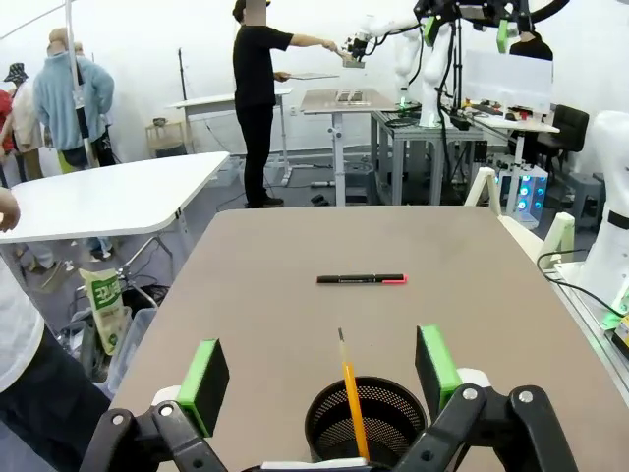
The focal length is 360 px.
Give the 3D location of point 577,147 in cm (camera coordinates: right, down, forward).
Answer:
(246.4, -88.7, 264.9)

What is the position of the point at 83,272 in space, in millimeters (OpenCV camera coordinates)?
(-1098, 145, 1428)

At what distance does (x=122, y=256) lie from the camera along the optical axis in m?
2.419

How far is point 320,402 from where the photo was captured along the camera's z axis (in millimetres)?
240

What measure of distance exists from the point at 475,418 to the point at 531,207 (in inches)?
119.67

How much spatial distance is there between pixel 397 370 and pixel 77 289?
243.8cm

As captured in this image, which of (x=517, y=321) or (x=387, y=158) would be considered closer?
(x=517, y=321)

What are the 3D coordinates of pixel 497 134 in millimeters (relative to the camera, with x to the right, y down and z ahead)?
(1351, -802, 2340)

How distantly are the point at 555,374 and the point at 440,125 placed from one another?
206.7 centimetres

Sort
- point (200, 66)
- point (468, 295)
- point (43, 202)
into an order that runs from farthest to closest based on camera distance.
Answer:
point (200, 66) > point (43, 202) > point (468, 295)

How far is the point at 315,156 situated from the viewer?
13.388 feet

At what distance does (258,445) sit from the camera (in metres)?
0.300

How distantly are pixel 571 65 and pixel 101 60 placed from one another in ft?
17.760

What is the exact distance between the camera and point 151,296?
6.447ft

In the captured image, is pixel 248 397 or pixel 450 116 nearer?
pixel 248 397

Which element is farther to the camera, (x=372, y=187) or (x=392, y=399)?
(x=372, y=187)

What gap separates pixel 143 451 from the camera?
8.8 centimetres

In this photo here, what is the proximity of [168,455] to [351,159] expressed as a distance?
12.632 feet

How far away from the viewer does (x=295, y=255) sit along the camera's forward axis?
0.595 m

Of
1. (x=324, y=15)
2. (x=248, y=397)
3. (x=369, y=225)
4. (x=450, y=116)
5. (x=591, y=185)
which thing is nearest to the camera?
(x=248, y=397)

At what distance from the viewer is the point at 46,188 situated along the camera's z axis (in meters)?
1.105

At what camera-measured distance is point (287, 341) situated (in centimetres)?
42.4

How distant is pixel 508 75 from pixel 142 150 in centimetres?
400.3
